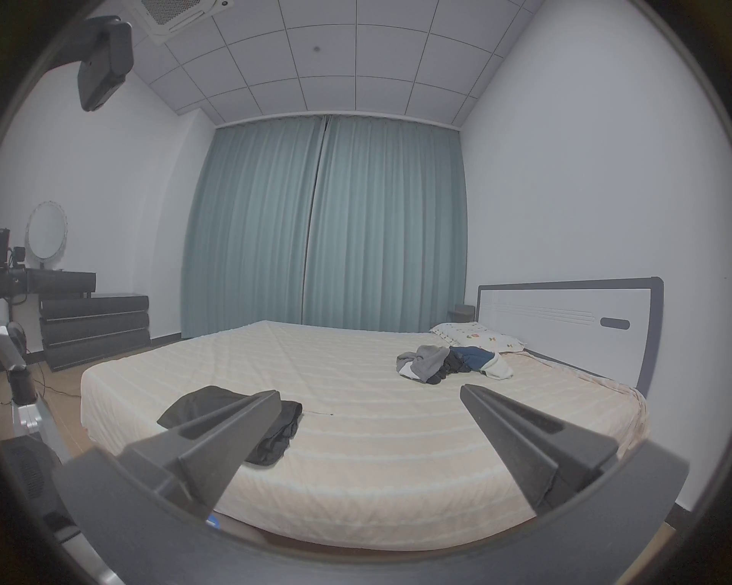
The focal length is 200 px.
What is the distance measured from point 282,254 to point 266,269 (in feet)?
0.76

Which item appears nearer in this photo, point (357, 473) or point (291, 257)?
point (357, 473)

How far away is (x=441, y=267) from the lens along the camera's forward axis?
1.99m

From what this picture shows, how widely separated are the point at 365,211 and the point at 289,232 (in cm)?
81.3

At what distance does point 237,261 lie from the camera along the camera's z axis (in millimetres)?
1901

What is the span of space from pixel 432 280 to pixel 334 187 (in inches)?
56.12

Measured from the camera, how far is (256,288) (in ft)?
6.29

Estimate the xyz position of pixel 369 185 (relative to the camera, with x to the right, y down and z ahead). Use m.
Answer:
(0.042, -1.149, 1.953)

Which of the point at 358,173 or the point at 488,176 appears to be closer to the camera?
the point at 488,176

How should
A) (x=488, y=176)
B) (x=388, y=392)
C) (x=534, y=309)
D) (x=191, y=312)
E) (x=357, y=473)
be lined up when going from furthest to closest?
(x=191, y=312)
(x=488, y=176)
(x=534, y=309)
(x=388, y=392)
(x=357, y=473)

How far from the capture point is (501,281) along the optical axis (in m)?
1.39

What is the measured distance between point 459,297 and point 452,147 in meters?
1.84

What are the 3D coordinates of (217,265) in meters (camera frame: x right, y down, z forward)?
(-1.663, -0.312, 1.895)

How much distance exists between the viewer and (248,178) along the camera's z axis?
1.89 metres

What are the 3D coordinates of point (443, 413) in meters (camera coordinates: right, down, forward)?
(0.224, 0.348, 0.494)

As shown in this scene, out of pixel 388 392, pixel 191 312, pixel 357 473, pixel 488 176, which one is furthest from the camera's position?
pixel 191 312

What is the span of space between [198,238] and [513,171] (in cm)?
323.3

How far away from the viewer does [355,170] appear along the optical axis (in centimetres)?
194.7

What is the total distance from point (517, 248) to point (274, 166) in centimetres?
253.1

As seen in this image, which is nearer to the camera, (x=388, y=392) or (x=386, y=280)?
(x=388, y=392)

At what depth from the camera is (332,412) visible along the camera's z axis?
1.595ft

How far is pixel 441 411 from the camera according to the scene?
50.3 cm

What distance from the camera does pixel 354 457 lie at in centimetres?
32.7
